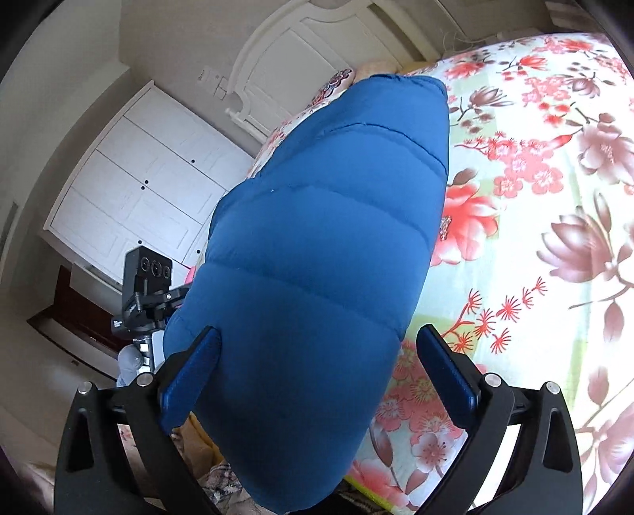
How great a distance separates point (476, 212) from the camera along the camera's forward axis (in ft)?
0.510

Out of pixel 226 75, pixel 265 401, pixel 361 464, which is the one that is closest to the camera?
pixel 265 401

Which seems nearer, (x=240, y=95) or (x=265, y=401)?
(x=265, y=401)

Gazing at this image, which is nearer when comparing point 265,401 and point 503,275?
point 265,401

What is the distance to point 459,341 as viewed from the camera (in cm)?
12.4

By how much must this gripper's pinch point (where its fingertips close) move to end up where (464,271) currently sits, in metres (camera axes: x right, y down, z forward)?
(0.098, -0.030, 0.015)

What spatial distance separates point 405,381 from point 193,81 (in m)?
2.319

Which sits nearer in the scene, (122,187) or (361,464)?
(361,464)

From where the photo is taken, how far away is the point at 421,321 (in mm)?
153

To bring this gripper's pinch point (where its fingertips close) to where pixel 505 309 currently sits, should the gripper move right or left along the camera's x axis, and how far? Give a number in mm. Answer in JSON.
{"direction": "right", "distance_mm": 108}

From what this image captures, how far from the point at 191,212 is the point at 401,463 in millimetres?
2462

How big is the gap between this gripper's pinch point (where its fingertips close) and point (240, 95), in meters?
1.915

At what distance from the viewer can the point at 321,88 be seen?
1034 mm

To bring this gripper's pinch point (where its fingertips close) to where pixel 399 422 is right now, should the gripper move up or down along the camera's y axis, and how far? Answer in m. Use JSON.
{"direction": "down", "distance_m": 0.065}

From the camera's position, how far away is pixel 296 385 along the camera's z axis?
90 mm

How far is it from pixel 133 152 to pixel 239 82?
50.42 inches

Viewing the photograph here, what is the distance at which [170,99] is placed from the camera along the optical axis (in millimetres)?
1715

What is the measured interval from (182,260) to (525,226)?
2.496 m

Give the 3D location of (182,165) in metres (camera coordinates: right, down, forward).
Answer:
(-1.325, -0.939, 1.974)

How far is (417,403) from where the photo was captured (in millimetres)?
122

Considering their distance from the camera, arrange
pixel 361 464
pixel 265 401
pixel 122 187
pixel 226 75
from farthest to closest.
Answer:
pixel 122 187
pixel 226 75
pixel 361 464
pixel 265 401

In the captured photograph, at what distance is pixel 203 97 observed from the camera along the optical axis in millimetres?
1601

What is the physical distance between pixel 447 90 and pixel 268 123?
5.605ft

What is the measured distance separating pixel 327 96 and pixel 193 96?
1603 mm

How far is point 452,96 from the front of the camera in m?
0.255

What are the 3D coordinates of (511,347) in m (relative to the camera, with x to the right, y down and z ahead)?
(0.106, 0.047, 0.095)

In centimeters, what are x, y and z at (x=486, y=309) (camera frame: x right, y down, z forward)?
(10.2, 2.9, 11.9)
